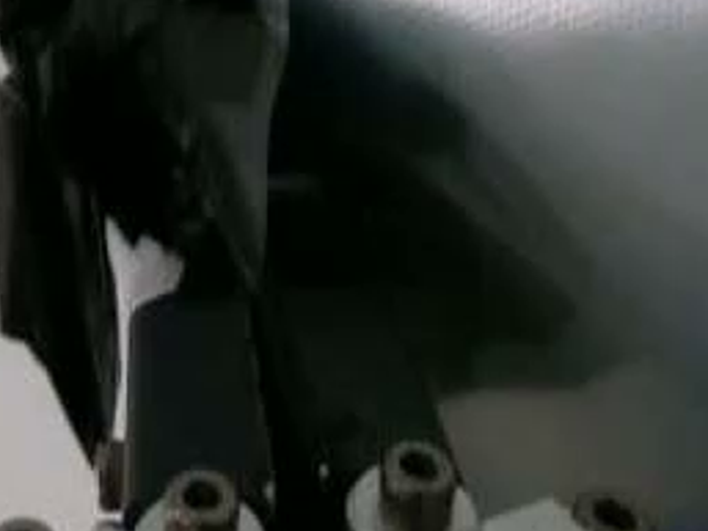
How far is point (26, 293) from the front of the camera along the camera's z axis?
0.126 meters

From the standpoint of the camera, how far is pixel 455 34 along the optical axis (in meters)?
0.148

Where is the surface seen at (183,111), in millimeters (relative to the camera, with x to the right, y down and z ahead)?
(-23, -16, 118)

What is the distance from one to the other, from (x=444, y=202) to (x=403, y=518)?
0.231 feet

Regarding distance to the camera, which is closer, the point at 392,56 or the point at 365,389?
the point at 365,389

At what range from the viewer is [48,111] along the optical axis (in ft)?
0.409

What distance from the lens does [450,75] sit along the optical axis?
15.1 cm

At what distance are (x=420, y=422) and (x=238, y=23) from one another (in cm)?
4.8

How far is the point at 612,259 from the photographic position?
149 mm

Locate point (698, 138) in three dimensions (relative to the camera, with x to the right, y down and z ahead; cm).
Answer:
(4.6, -1.3, 13.6)

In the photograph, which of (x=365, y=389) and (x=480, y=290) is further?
(x=480, y=290)

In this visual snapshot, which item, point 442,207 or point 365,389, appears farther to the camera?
point 442,207

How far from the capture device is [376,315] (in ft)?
0.409

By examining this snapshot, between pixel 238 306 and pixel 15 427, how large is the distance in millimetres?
174

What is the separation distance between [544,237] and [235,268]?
0.176 ft

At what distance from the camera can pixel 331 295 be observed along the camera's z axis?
0.418 feet

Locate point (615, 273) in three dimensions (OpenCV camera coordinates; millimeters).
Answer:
(39, 1, 149)

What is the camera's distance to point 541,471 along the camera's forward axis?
0.169 metres

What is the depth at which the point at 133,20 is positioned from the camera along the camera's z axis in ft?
0.395
